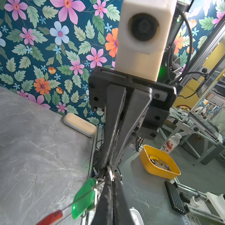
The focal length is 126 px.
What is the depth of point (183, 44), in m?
0.61
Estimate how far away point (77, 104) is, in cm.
73.7
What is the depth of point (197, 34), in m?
0.60
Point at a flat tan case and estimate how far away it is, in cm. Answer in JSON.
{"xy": [80, 125], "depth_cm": 64.2}
